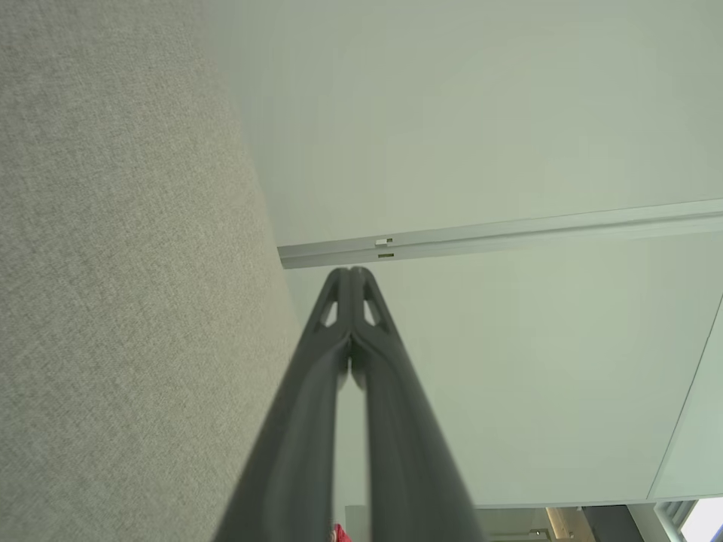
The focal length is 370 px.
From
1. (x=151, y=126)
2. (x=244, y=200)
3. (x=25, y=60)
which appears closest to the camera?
(x=25, y=60)

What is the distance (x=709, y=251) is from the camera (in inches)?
31.00

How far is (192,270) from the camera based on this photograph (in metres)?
0.257

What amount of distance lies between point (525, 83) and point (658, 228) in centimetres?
41.9

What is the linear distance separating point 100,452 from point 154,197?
0.477 feet

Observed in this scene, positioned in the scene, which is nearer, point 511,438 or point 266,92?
point 266,92

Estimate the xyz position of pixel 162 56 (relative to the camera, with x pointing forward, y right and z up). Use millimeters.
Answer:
(245, -142, 154)

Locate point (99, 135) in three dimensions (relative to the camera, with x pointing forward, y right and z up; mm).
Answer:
(182, -140, 72)

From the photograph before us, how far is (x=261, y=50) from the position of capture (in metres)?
0.622

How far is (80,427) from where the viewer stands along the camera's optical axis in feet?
0.528

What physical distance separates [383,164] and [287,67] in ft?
0.819

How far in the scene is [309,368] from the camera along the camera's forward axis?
0.071 metres

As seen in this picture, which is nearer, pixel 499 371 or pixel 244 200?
pixel 244 200

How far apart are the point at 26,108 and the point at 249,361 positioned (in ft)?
0.813

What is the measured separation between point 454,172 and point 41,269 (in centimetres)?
68.7

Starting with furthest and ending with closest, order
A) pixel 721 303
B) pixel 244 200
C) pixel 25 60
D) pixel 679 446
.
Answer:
1. pixel 679 446
2. pixel 721 303
3. pixel 244 200
4. pixel 25 60

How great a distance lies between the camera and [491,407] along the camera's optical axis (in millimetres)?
1044

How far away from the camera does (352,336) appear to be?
0.080 metres

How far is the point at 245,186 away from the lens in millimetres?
372

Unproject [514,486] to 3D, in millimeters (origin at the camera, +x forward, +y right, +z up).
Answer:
(1205, 492, -692)

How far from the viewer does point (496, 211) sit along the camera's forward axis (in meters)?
0.760

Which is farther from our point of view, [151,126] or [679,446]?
[679,446]

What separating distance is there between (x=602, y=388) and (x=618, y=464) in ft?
1.103
